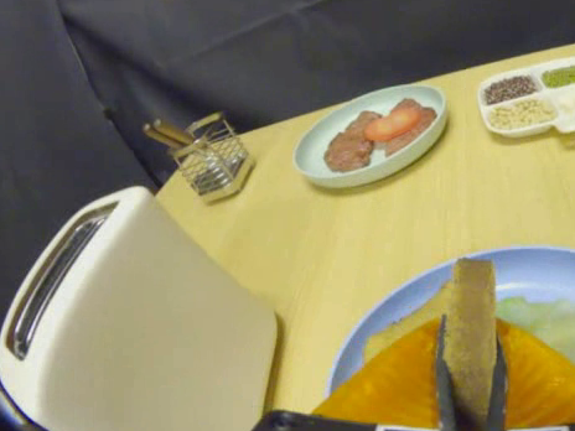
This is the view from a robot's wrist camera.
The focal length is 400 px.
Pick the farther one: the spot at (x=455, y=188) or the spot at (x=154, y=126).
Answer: spot at (x=154, y=126)
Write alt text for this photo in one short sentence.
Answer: A robot gripper holds a slice of bread over a plate, with a toaster and dishes of food on the table.
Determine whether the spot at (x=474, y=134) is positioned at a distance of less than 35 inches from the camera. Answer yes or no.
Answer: yes
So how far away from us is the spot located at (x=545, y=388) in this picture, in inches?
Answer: 3.3
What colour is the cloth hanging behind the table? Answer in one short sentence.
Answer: The cloth behind the table is black.
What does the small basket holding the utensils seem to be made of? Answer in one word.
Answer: Metal
